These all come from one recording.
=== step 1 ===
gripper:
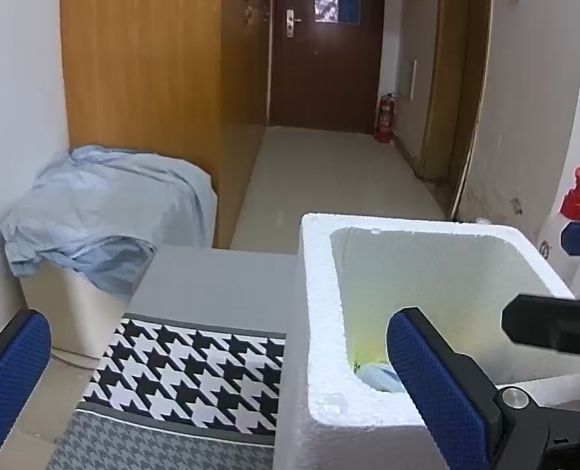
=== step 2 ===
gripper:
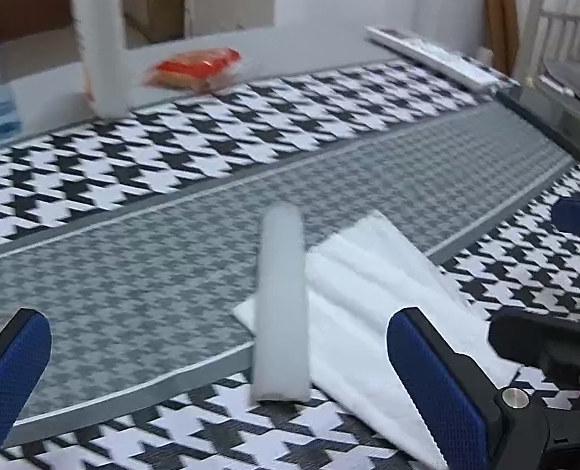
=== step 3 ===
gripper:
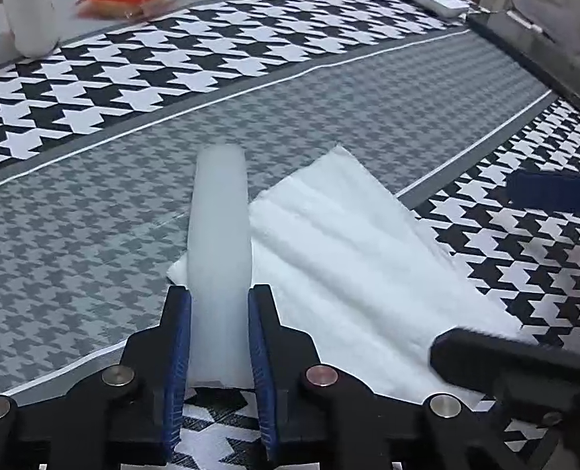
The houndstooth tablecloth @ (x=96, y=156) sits 7 inches from the camera.
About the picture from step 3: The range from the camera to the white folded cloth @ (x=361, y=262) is 6 inches.
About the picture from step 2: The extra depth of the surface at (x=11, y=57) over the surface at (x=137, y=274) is 85 inches.
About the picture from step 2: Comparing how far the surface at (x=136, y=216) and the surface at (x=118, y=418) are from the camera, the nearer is the surface at (x=118, y=418).
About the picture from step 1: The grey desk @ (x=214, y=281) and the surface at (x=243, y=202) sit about 74 inches from each other.
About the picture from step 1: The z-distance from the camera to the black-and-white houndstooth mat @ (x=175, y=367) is 14 inches.
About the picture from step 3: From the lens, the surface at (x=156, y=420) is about 3 inches away.
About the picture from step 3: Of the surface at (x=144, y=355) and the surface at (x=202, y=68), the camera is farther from the surface at (x=202, y=68).
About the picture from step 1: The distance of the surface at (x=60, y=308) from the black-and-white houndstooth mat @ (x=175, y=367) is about 36 inches.
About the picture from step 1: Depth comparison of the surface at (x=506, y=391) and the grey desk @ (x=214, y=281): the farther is the grey desk @ (x=214, y=281).
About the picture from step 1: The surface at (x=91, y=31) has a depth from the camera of 45 inches.
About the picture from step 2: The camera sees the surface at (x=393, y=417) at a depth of 6 inches.
